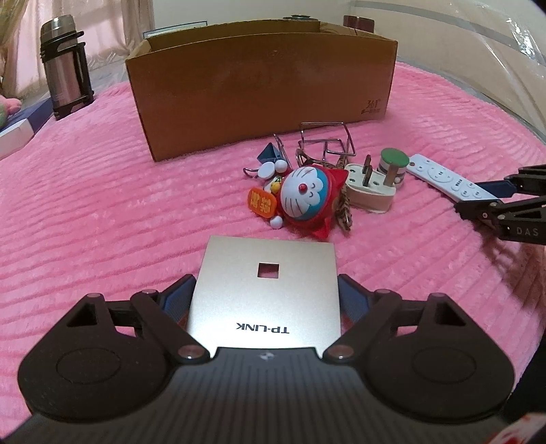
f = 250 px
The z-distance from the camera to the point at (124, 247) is 17.9 cm.
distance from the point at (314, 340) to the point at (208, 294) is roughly 6.2 cm
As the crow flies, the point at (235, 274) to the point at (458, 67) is 138.3 cm.
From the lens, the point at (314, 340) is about 11.5 cm away.
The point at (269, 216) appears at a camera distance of 19.2 cm.
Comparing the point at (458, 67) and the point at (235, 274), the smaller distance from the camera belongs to the point at (235, 274).
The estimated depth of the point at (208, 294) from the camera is 13.4 cm.
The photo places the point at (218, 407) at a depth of 4.2 cm.
